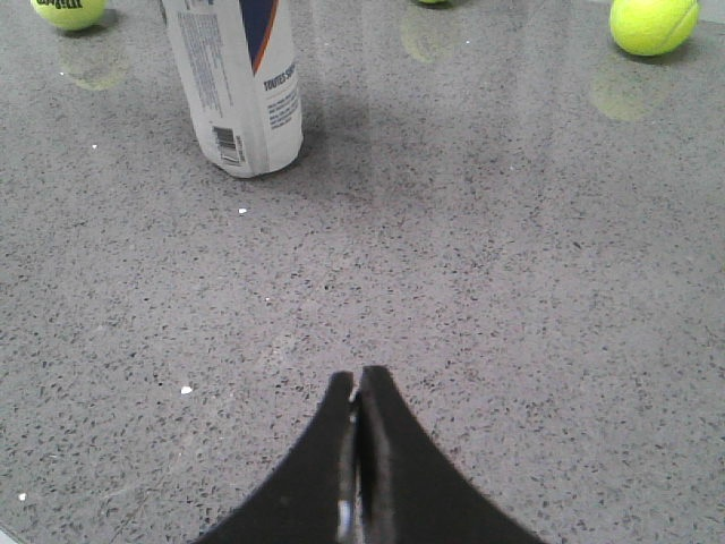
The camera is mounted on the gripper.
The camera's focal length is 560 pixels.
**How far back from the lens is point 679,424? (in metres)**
It's roughly 0.256 m from the lens.

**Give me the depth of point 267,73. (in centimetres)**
Close to 33.7 cm.

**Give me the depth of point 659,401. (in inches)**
Somewhere near 10.4 in.

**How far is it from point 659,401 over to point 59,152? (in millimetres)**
Looks like 422 mm.

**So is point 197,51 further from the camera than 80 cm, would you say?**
nope

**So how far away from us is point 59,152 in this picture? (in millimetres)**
The depth is 419 mm.

